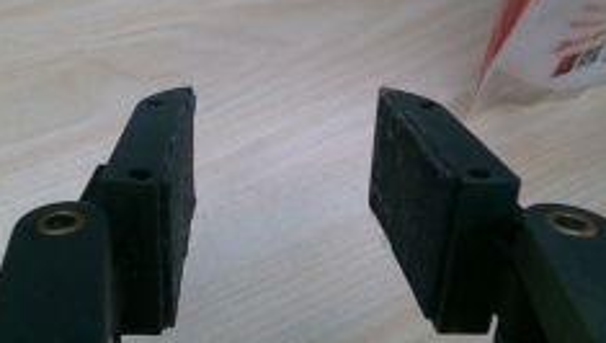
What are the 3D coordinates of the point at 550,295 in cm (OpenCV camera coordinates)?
(2.8, 1.4, 6.8)

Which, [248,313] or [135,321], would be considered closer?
[135,321]

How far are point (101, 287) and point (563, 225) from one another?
6.0 centimetres

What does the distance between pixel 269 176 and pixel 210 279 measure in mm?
37

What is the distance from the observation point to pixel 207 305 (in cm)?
14.5

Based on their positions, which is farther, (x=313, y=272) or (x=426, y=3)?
(x=426, y=3)

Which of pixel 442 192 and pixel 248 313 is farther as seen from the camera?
pixel 248 313

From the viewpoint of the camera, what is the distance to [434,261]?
0.087 metres

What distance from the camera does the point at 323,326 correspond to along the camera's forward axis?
0.147m

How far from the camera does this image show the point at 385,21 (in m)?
0.212

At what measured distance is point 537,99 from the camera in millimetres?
195

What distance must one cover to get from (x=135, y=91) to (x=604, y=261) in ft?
0.476

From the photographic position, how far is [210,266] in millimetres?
151

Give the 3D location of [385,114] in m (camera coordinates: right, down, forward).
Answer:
(0.015, -0.011, 0.108)

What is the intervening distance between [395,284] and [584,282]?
0.302ft

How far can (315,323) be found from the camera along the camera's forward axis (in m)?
0.147

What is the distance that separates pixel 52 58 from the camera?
0.590ft

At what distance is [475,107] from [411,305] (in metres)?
0.068

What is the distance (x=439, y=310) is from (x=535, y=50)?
104 mm

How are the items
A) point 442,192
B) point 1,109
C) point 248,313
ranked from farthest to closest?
1. point 1,109
2. point 248,313
3. point 442,192

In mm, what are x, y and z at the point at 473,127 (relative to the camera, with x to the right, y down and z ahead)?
(55, -15, 190)

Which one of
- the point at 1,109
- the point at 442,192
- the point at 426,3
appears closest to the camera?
the point at 442,192

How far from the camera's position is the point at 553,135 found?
0.194 metres
